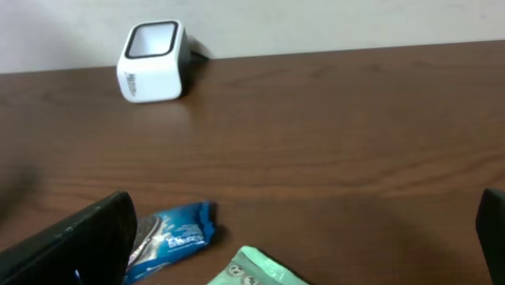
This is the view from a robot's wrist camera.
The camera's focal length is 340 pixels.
[request] To bring the boxy white scanner at (153, 62) into the middle of the view after focusing on the pale green packet at (254, 272), should I tell the operator to pan left or right?
[reply] left
[request] Which side of the blue Oreo packet at (174, 231) is its near side to the gripper, right or left, as the camera sees it?
[reply] right
[request] If a person has spotted the boxy white scanner at (153, 62), is looking rightward in the picture the right advice for finding the pale green packet at (254, 272)?
[reply] yes
[request] With two side-by-side cameras at this spot, which would have the bigger pixel offset between views: the pale green packet at (254, 272) or the boxy white scanner at (153, 62)?
[reply] the pale green packet
[request] If the camera's near clipping plane were pushed steadily outward, which of the boxy white scanner at (153, 62) or the blue Oreo packet at (174, 231) would get clipped first?
[reply] the blue Oreo packet
